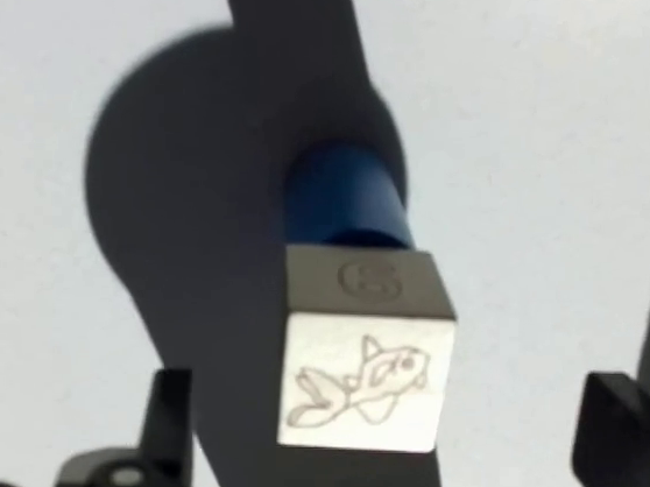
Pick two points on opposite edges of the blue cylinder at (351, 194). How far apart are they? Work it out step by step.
Physical span ≈ 3.0 cm
Opposite edges: (286, 192), (401, 197)
Span in the image = √((401 − 286)² + (197 − 192)²) = 115 px
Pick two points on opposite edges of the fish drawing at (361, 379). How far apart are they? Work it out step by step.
Physical span ≈ 2.4 cm
Opposite edges: (296, 382), (426, 377)
Span in the image = √((426 − 296)² + (382 − 377)²) = 130 px
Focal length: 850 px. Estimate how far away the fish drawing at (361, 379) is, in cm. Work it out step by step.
Depth = focal length × physical span ÷ span in the image = 850 × 2.4 ÷ 130 = 15.7 cm
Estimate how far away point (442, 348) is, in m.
0.154
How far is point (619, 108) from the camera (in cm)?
22.0
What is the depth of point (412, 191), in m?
0.233
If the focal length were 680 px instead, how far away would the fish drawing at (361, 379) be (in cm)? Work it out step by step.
Depth = focal length × physical span ÷ span in the image = 680 × 2.4 ÷ 130 = 12.6 cm
